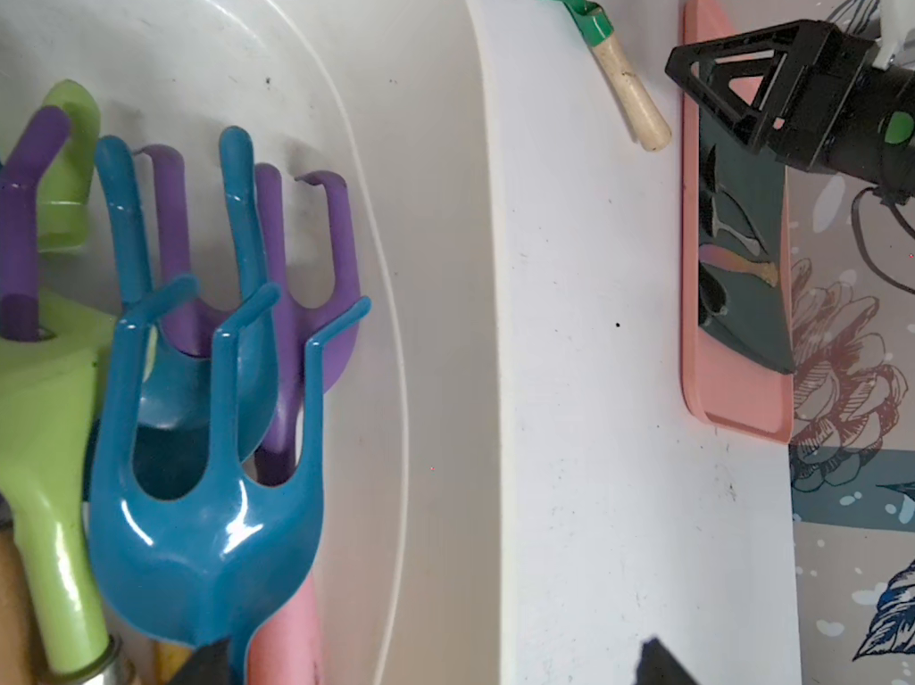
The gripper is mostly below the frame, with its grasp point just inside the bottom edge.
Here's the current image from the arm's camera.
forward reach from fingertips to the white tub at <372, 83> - 17.3 centimetres
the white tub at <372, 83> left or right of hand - Left
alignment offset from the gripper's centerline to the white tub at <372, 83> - Left by 2.2 centimetres, up by 6.3 centimetres
